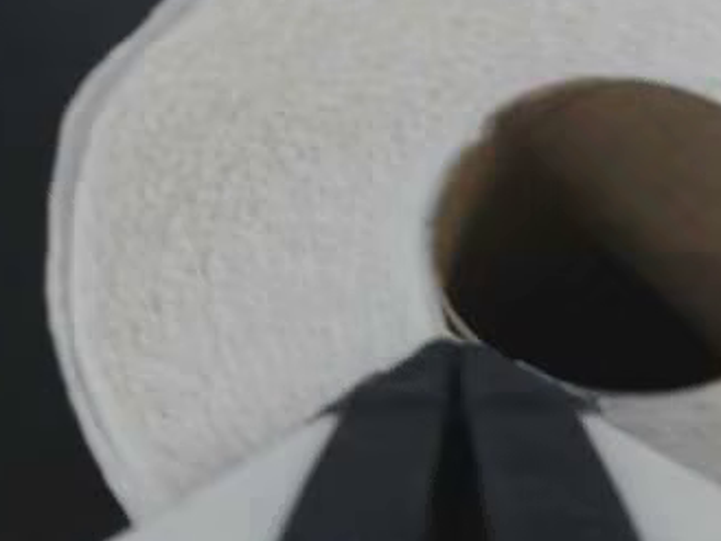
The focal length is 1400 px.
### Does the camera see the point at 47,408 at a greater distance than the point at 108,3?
No

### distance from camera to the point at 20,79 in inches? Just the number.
15.8

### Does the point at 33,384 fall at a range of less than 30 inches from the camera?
Yes

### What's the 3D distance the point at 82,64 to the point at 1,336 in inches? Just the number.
3.3

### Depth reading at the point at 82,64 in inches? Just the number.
15.7

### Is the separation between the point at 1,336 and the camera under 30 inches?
Yes

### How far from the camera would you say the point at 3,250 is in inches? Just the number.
14.7

